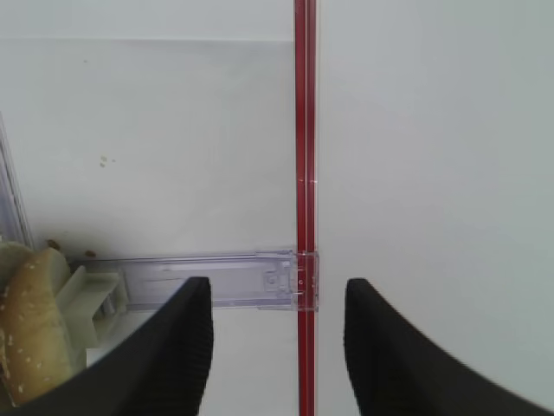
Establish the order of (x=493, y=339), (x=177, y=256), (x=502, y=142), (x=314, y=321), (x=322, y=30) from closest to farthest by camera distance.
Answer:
1. (x=314, y=321)
2. (x=322, y=30)
3. (x=502, y=142)
4. (x=177, y=256)
5. (x=493, y=339)

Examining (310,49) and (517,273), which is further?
(517,273)

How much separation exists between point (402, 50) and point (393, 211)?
0.09 m

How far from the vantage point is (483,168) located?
0.23 metres

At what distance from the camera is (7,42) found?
0.674 feet

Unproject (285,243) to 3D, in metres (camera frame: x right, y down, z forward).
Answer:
(0.003, 0.028, 0.245)

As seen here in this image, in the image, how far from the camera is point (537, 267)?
9.92 inches

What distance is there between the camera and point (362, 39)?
207 mm

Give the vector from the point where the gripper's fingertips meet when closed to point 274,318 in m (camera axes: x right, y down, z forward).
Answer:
(-0.003, 0.044, 0.144)

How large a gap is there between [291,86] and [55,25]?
0.380ft

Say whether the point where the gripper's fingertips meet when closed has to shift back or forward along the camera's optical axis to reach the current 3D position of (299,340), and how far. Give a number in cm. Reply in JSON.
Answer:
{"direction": "back", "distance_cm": 2.7}

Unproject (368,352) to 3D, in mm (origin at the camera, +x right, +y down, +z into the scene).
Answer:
(20, 36, 97)

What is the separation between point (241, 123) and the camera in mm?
221

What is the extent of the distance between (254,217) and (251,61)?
84 mm

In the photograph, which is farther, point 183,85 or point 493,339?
point 493,339

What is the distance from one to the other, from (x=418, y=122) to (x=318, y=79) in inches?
2.26

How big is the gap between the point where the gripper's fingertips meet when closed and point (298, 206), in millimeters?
121

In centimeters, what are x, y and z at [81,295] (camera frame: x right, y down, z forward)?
(-10.3, 5.2, 22.3)

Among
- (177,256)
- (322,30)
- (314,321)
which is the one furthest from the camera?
(177,256)

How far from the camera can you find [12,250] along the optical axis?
0.670 ft

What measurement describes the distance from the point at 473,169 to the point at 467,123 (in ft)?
0.09

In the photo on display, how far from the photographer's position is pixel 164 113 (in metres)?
0.22

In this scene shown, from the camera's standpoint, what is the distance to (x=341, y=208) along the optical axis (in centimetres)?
23.8

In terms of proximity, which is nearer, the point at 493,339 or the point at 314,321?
the point at 314,321

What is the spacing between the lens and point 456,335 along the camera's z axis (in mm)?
269

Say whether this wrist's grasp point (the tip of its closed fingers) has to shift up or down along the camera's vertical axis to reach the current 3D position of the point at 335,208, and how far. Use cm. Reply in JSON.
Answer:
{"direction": "up", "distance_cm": 2.5}

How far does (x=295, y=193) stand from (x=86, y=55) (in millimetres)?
126
